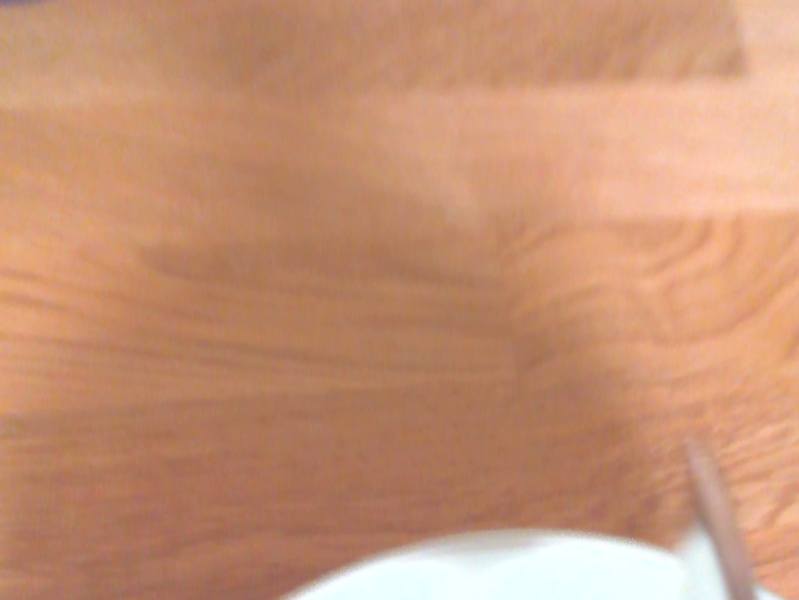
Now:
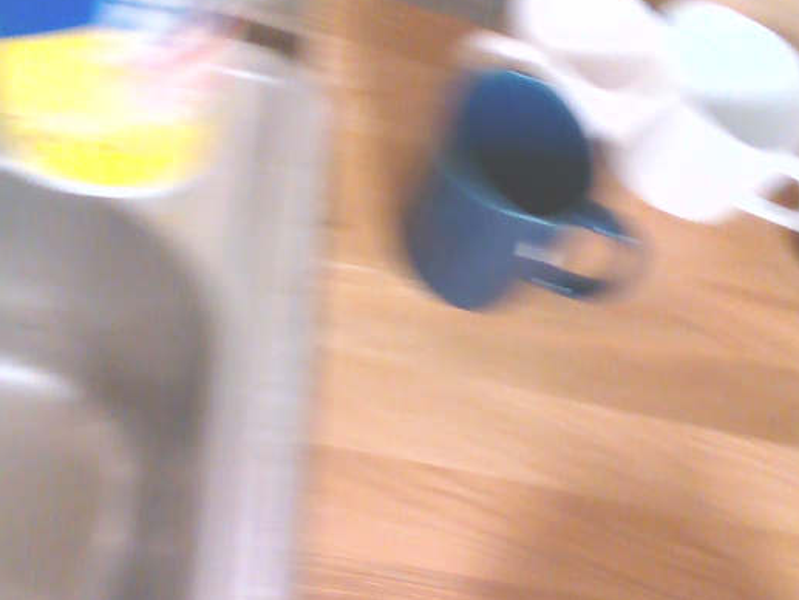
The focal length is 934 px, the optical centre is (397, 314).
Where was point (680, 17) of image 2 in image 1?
out of view
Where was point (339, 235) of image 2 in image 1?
out of view
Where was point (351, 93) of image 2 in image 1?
out of view
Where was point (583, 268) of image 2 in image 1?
out of view
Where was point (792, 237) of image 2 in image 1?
out of view
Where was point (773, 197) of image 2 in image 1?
out of view
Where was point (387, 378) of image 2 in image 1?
out of view
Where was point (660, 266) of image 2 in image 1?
out of view
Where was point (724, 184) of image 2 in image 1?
out of view
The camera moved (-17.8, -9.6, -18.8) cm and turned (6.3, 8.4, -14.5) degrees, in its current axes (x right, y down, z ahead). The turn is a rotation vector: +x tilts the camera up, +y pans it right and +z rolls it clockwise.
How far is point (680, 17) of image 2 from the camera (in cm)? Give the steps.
Same point in image 1: out of view, so can't triangulate
Estimated depth: about 58.9 cm
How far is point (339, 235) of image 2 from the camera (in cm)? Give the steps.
Same point in image 1: out of view, so can't triangulate
Estimated depth: about 47.5 cm
